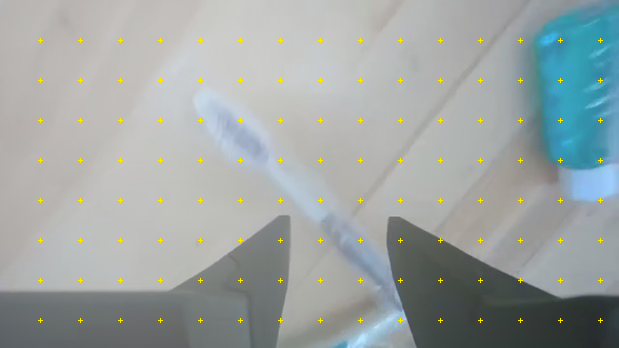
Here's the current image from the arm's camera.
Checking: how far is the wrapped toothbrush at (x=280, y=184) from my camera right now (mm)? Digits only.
123
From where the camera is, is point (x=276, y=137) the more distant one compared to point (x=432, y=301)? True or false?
True.
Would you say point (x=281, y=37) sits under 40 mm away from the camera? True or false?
False.
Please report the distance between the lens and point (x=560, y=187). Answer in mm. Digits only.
176
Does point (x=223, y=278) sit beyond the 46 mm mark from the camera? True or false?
True.
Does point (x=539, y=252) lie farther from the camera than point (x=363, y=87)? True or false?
True.
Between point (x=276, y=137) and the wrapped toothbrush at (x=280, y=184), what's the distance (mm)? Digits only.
19
